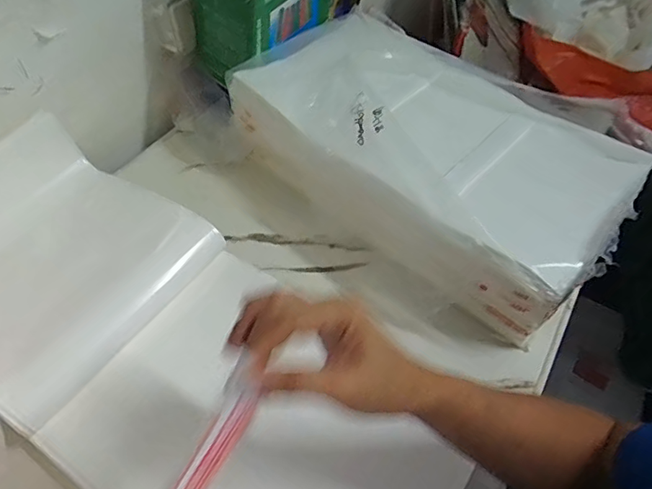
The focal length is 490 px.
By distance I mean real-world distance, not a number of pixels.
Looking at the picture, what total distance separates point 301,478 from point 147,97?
544mm

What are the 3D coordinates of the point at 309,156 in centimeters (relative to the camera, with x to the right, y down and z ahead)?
(-2.0, -10.7, 58.8)

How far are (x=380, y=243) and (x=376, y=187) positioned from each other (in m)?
0.070

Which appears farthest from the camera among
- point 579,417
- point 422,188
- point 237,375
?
point 422,188

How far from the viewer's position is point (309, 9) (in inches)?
26.86

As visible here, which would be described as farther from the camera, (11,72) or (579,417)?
(11,72)

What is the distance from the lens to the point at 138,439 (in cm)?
43.8

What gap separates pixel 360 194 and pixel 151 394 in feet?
0.991

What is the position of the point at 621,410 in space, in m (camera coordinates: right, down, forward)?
(0.662, 0.372, 1.074)

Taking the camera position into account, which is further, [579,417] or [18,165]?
[18,165]

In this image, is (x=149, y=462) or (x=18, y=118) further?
(x=18, y=118)

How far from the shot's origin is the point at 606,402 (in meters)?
1.086

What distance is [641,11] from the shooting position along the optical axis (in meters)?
1.116

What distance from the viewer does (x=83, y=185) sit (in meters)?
0.616

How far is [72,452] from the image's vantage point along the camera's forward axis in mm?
433

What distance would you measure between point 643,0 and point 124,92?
3.822ft

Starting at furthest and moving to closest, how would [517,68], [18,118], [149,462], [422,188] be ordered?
[517,68], [18,118], [422,188], [149,462]

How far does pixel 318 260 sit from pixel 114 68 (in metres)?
0.368

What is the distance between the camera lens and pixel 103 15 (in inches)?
23.65

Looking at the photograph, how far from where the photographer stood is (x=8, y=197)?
0.599 metres

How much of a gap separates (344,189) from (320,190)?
37 mm

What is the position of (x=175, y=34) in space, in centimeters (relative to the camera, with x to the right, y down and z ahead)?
(-19.9, -28.0, 64.9)

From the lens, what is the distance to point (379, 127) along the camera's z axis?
555 millimetres
